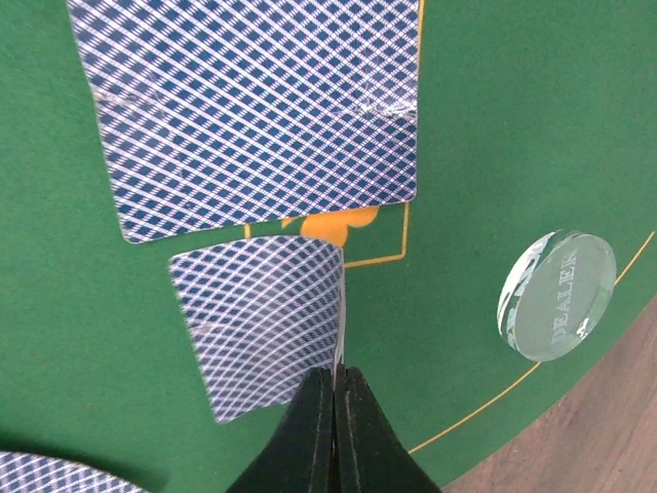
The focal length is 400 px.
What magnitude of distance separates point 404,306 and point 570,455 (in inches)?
7.32

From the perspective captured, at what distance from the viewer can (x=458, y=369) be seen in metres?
0.17

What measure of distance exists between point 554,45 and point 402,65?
0.205 ft

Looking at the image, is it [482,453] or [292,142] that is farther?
[482,453]

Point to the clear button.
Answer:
(557,296)

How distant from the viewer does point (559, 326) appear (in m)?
0.18

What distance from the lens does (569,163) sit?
15.8cm

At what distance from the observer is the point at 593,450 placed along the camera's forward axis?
0.25 metres

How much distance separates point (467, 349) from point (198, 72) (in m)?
0.15

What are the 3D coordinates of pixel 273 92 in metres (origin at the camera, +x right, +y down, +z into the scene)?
(-0.014, -0.041, 0.106)

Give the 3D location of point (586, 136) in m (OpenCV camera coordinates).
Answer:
(0.103, -0.044, 0.157)

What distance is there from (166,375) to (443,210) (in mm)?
106

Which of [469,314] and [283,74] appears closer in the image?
[283,74]

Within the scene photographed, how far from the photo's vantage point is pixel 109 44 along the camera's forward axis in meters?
0.09

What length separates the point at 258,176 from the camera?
11.2cm

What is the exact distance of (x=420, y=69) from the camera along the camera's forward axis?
0.12 meters

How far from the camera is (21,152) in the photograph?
0.296 ft

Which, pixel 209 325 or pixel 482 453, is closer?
pixel 209 325
